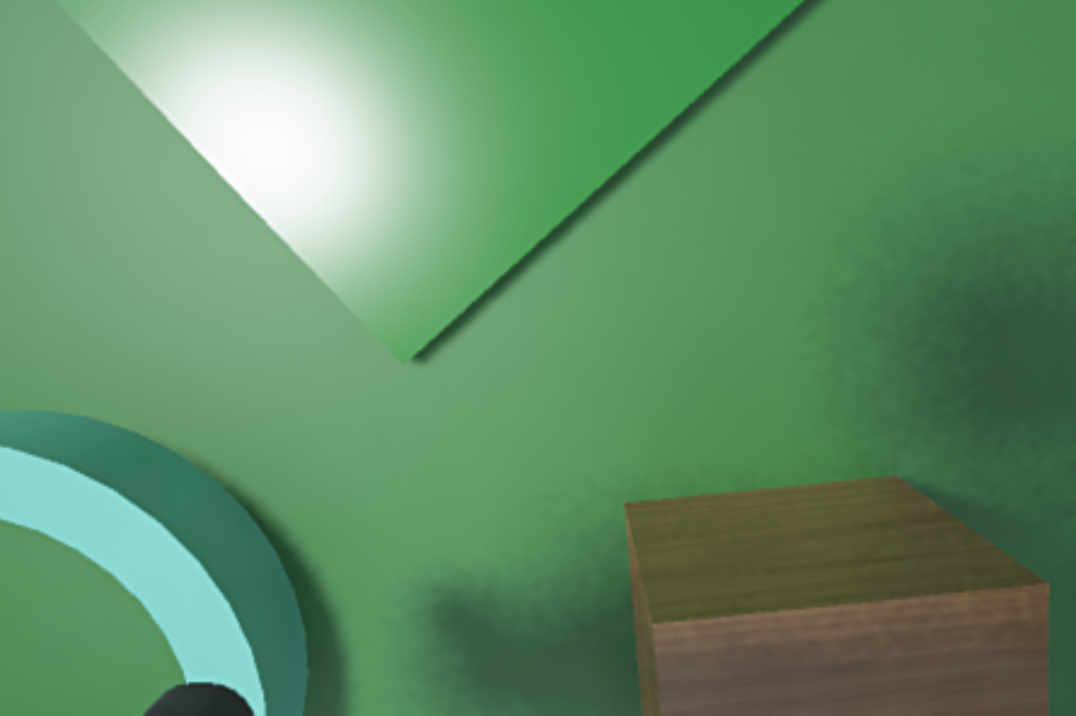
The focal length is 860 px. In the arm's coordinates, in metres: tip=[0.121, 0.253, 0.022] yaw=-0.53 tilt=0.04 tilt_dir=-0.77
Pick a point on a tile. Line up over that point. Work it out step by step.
Tile: pixel (412, 3)
Going straight down, the gripper lands at: (673, 672)
Gap right in the picture ≈ -0.038 m
Gap up in the picture ≈ 0.097 m
Picture right, in the arm's axes = (cos(yaw), sin(yaw)) = (cos(-0.53), sin(-0.53)) = (0.863, -0.506)
Picture up, in the arm's axes = (-sin(yaw), cos(yaw)) = (0.506, 0.863)
Move = gap right * picture right + gap up * picture up = -0.038 * (0.863, -0.506) + 0.097 * (0.506, 0.863) = (0.016, 0.103) m
New position = tip + move = (0.121, 0.253) + (0.016, 0.103) = (0.137, 0.356) m
Distance to move = sqrt(0.016^2 + 0.103^2) = 0.104 m
Lined up before the move (within 0.02 m)? 0.104 >= 0.02, so no
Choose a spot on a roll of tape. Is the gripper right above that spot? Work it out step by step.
Roll of tape: pixel (124, 528)
Going straight down, the gripper lands at: (673, 672)
Gap right in the picture ≈ -0.086 m
Gap up in the picture ≈ 0.014 m
Picture right, in the arm's axes = (cos(yaw), sin(yaw)) = (cos(-0.53), sin(-0.53)) = (0.863, -0.506)
Picture up, in the arm's axes = (-sin(yaw), cos(yaw)) = (0.506, 0.863)
Move = gap right * picture right + gap up * picture up = -0.086 * (0.863, -0.506) + 0.014 * (0.506, 0.863) = (-0.067, 0.056) m
New position = tip + move = (0.121, 0.253) + (-0.067, 0.056) = (0.054, 0.309) m
Distance to move = sqrt((-0.067)^2 + 0.056^2) = 0.087 m
Lined up (within 0.02 m)? 0.087 >= 0.02, so no
